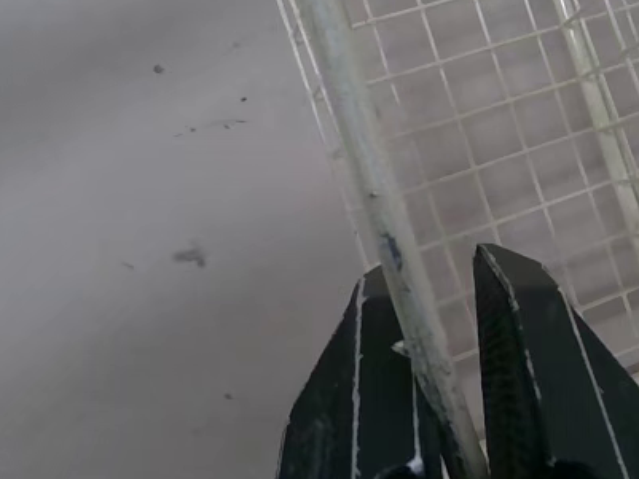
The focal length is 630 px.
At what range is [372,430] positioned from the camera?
0.062 metres

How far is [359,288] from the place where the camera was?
0.260 ft

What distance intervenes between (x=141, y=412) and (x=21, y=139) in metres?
0.076

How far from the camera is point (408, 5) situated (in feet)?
0.548

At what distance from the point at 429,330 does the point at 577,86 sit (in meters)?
0.131

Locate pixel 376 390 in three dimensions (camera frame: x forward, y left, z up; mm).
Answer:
(65, -6, -16)

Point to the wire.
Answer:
(357, 147)

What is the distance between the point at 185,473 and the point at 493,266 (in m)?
0.113

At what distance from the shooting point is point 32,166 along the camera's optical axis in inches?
6.51

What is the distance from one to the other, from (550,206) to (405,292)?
0.118 meters

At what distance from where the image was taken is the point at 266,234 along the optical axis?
16.5cm

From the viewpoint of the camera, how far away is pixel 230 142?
0.544ft

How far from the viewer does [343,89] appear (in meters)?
0.065

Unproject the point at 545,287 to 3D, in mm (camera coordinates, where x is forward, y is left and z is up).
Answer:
(74, -28, -6)

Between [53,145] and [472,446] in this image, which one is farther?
[53,145]

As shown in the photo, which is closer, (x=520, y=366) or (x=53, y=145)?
(x=520, y=366)

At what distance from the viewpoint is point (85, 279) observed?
0.165 meters

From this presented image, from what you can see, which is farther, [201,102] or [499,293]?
[201,102]
